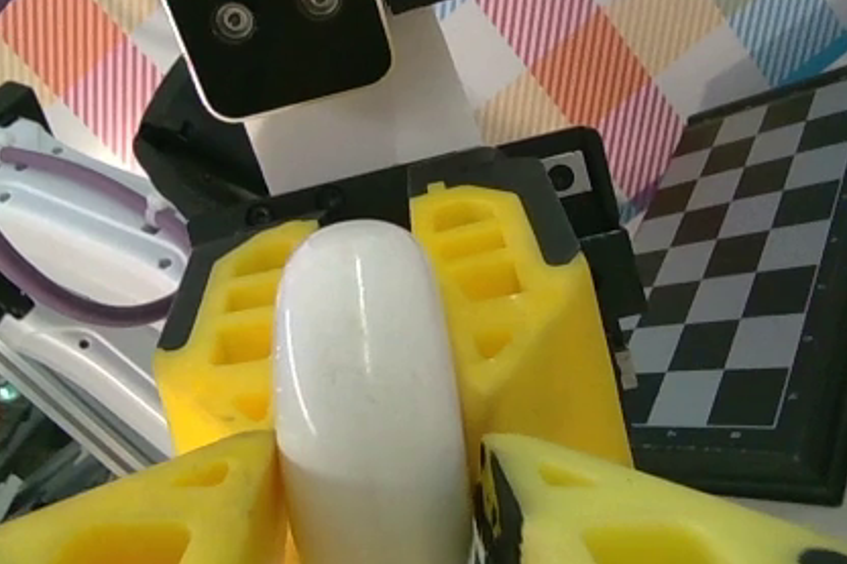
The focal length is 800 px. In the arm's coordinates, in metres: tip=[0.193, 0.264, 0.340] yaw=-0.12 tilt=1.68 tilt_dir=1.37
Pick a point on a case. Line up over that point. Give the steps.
Case: pixel (373, 414)
Where the gripper would land: (386, 473)
Gap right in the image: about 0.007 m
Gap up in the image: about -0.007 m (measured parallel to the ground, though from here the point appears above the landing spot)
Image right, in the arm's axes = (cos(yaw), sin(yaw)) = (cos(-0.12), sin(-0.12)) = (0.993, -0.120)
Image up, in the arm's axes = (-sin(yaw), cos(yaw)) = (0.120, 0.993)
Move = gap right * image right + gap up * image up = 0.007 * (0.993, -0.120) + (-0.007) * (0.120, 0.993) = (0.006, -0.008) m
New position = tip + move = (0.193, 0.264) + (0.006, -0.008) = (0.199, 0.256) m
Length of the move = sqrt(0.006^2 + (-0.008)^2) = 0.010 m
Lined up before moving (within 0.02 m)? 0.010 < 0.02, so yes
